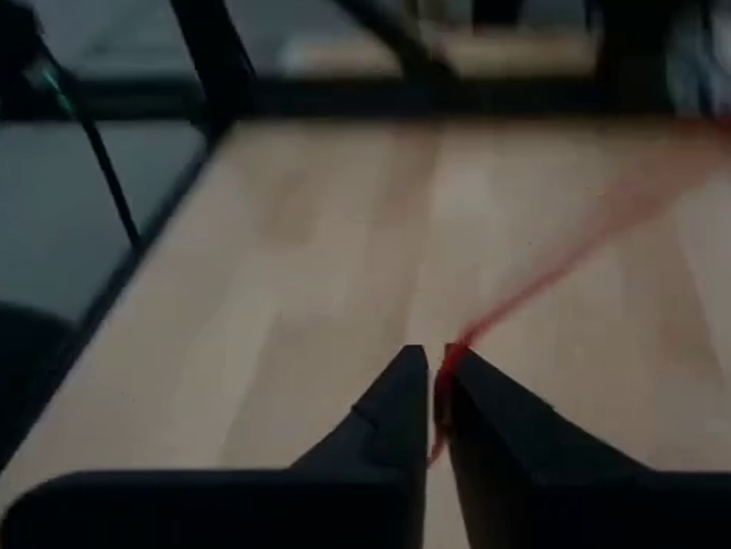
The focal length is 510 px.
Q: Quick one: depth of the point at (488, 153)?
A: Around 41.4 cm
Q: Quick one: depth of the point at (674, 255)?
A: Around 31.6 cm
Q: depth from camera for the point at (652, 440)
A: Around 24.0 cm
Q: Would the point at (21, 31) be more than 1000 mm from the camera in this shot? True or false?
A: False
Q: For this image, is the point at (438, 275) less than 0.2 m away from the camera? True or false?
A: False
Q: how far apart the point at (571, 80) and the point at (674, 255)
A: Around 21.1 cm
